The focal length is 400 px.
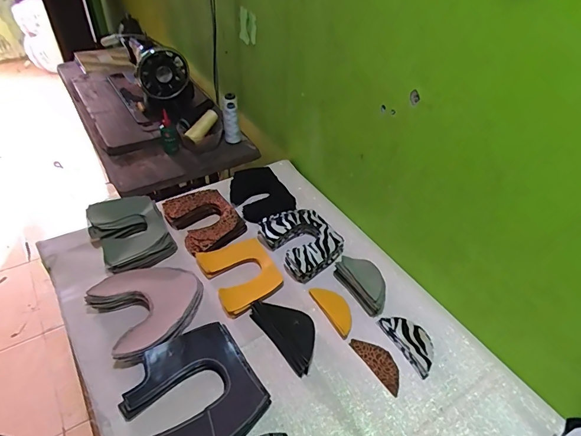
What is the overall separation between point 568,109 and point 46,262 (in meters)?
0.91

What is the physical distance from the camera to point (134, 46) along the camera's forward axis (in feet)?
4.05

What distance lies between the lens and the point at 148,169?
106.6 cm

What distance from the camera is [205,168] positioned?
42.95 inches

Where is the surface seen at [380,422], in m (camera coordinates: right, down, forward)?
(0.135, 0.306, 0.594)

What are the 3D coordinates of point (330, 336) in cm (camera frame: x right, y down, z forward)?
(7.0, 20.4, 68.5)

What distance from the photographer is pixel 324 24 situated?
0.79 meters

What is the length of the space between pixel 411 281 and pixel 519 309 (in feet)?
0.71

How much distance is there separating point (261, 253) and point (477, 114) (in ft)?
1.53

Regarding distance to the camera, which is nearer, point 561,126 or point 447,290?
point 561,126

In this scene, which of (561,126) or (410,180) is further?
(410,180)

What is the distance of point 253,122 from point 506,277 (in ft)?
2.71

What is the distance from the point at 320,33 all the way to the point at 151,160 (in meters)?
0.58

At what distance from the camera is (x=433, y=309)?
0.76m

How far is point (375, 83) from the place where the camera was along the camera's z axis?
715 mm

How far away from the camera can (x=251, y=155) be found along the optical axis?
3.787 ft

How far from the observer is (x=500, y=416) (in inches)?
23.99

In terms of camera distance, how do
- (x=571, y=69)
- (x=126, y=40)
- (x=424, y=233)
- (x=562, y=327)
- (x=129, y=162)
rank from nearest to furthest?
(x=571, y=69) < (x=562, y=327) < (x=424, y=233) < (x=129, y=162) < (x=126, y=40)

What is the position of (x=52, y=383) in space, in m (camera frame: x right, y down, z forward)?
(-0.912, 0.633, 1.523)

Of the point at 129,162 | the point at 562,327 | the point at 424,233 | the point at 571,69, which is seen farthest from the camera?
the point at 129,162

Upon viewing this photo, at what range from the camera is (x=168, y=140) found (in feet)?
3.58

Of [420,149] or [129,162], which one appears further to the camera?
[129,162]

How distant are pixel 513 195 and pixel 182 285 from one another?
21.69 inches
